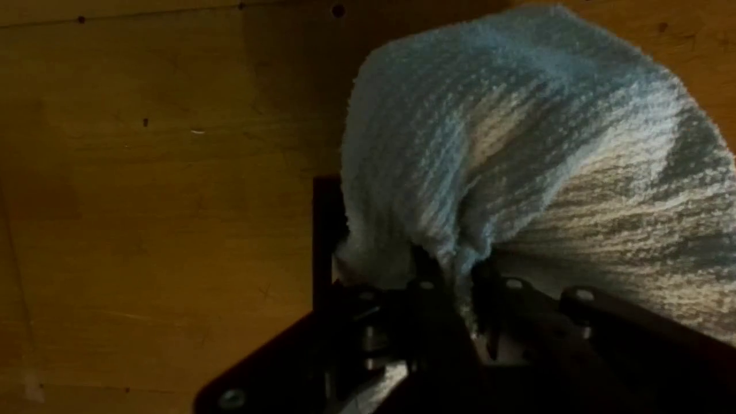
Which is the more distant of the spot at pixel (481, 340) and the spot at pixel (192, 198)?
spot at pixel (192, 198)
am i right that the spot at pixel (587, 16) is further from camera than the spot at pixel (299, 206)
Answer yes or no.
no
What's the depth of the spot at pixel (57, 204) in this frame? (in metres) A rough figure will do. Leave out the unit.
0.35
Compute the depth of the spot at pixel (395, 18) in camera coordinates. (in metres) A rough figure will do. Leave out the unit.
0.28
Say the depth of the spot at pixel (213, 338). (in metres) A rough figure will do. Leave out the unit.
0.35
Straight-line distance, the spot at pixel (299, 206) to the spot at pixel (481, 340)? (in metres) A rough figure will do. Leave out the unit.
0.20
